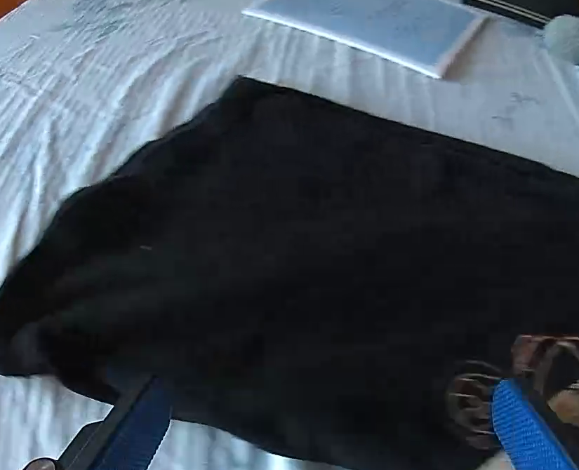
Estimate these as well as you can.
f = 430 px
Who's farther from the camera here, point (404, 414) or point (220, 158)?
point (220, 158)
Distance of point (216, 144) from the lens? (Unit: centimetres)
25.6
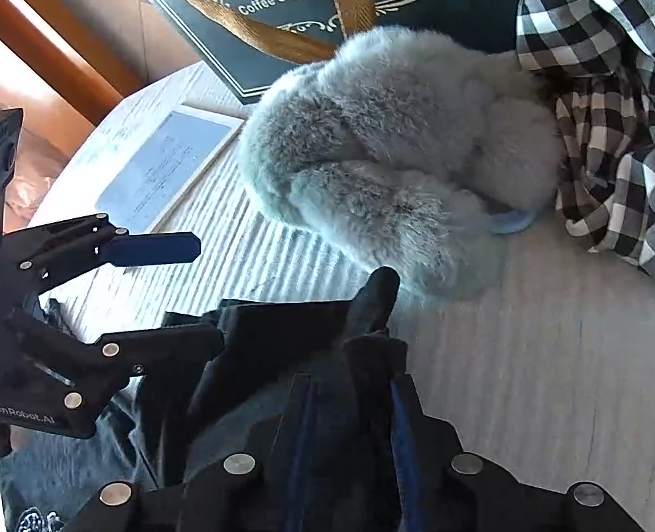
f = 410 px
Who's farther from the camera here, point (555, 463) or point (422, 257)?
point (422, 257)
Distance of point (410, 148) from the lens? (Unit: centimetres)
14.7
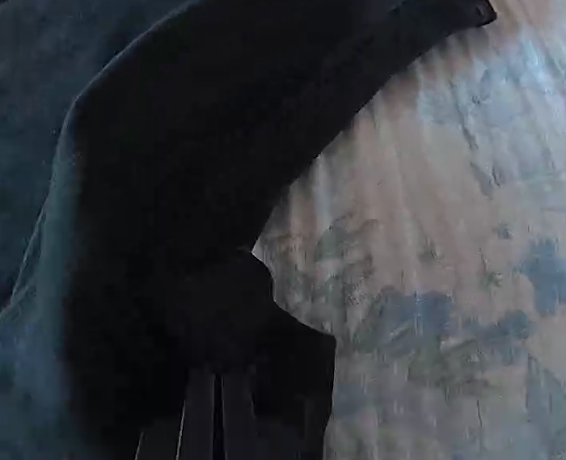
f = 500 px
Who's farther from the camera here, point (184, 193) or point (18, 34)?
point (18, 34)
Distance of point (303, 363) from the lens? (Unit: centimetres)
12.9
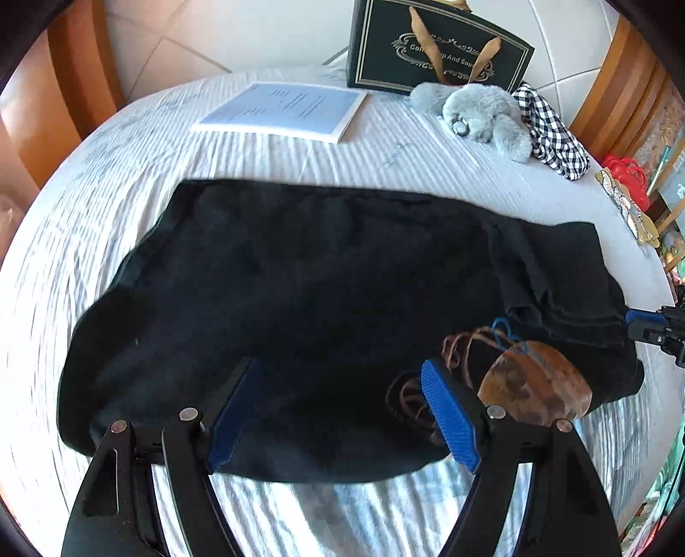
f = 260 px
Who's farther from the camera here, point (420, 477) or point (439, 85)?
point (439, 85)
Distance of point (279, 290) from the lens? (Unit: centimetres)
15.3
